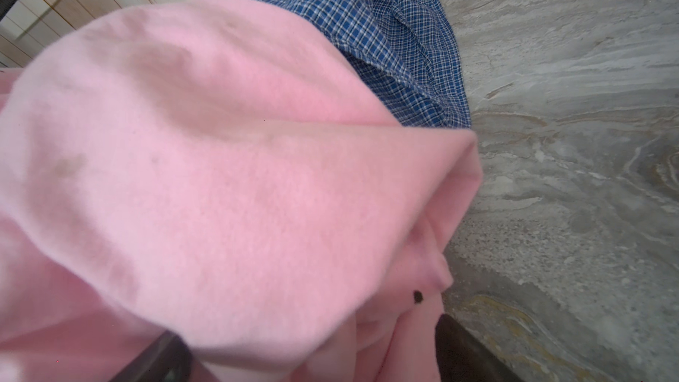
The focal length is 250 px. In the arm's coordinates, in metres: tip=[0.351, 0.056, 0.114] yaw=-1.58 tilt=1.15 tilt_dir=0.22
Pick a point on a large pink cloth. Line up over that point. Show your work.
Large pink cloth: at (208, 193)
Going straight down, the gripper lands at: (377, 351)
Offset right in the image ≈ -0.004 m
Offset up in the image ≈ 0.025 m
Image right, in the arm's axes = (cos(yaw), sin(yaw)) = (cos(-1.58), sin(-1.58)) = (-0.009, -1.000)
Image up, in the arm's axes = (-sin(yaw), cos(yaw)) = (1.000, -0.009)
Move = offset right * image right + offset up * image up = -0.004 * (-0.009, -1.000) + 0.025 * (1.000, -0.009) = (0.025, 0.004) m
Goal = tip + move = (0.351, 0.056) + (0.025, 0.004) = (0.376, 0.060) m
Distance to move = sqrt(0.025^2 + 0.004^2) = 0.025 m
Lined up already (within 0.02 m)? 0.025 >= 0.02, so no
